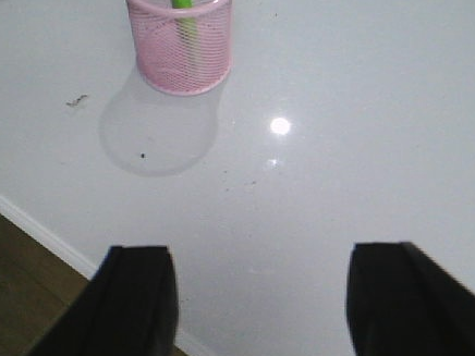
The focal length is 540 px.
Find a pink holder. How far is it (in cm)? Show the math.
Position in the image: (181, 44)
Edges: (128, 11), (230, 11)
Apparent size = 230 - 128 = 102 px
Real size: about 7.3 cm
Depth = focal length * real size / apparent size = 540 * 7.3 / 102 = 38.6 cm
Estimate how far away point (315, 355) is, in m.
0.350
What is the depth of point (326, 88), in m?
0.459
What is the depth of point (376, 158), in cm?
42.7
